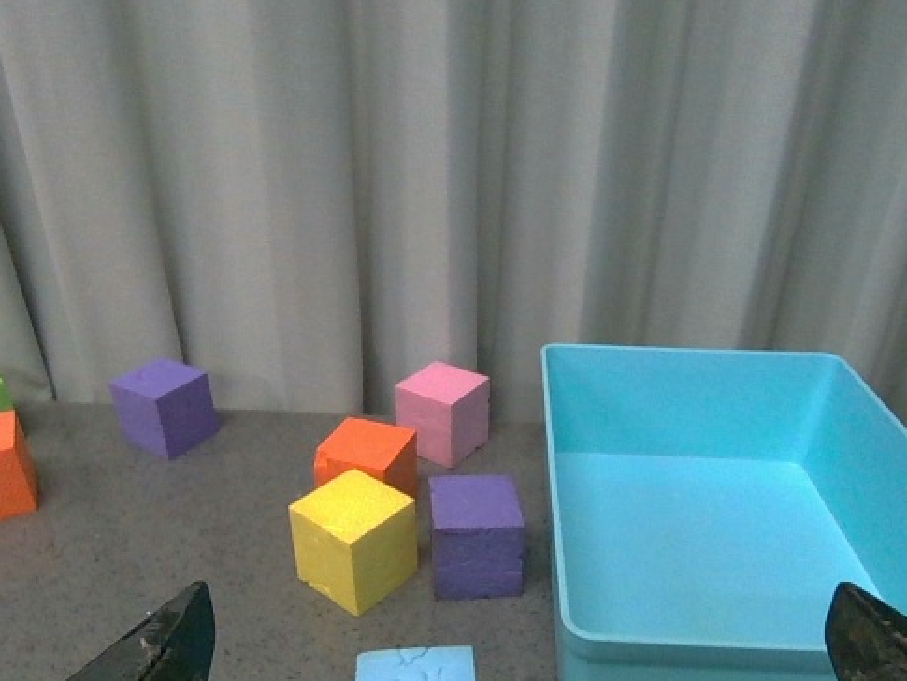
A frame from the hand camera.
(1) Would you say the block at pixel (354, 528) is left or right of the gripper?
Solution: It's left for the block at pixel (354, 528).
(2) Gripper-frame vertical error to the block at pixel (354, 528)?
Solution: Move the gripper 21.4 cm down.
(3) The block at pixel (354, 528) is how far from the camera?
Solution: It's about 46.7 cm away.
